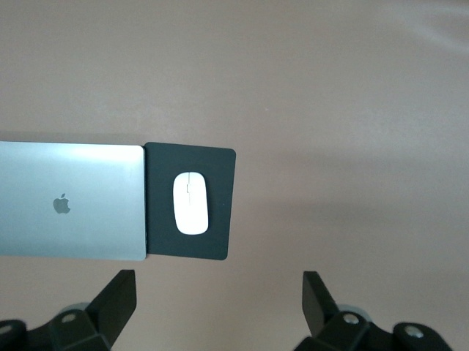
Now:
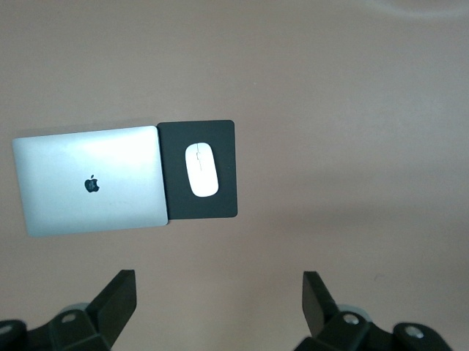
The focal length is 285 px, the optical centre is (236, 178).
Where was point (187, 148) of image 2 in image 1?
[177, 176]
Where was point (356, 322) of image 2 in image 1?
on the gripper
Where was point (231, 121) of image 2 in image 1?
[233, 151]
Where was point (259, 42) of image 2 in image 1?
[278, 59]
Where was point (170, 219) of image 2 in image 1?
[149, 253]
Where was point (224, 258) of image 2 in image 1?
[206, 304]
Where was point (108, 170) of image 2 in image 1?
[81, 190]
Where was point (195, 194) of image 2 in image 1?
[180, 230]
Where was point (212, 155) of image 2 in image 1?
[205, 188]
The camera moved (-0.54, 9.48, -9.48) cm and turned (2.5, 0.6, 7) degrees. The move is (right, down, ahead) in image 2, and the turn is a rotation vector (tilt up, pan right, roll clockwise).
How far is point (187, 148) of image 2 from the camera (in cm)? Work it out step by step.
In image 1: (177, 176)
Lens distortion: small
Corrected for the turn = (177, 176) rotated by (-2.5, -0.6, -7) degrees = (175, 196)
Parallax in y = 196 − 148 = 48 px
Pixels from centre = 196 − 178 = 18 px
Depth = (focal length × move down − pixels from centre × move ahead) ÷ parallax = (285 × 9.48 − 18 × (-9.48)) ÷ 48 = (2701.8 − (-170.64)) ÷ 48 = 2872.44 ÷ 48 = 59.8 cm
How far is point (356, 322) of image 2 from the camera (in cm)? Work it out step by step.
In image 1: it moves with the camera, so can't triangulate
Depth ≈ 10.2 cm
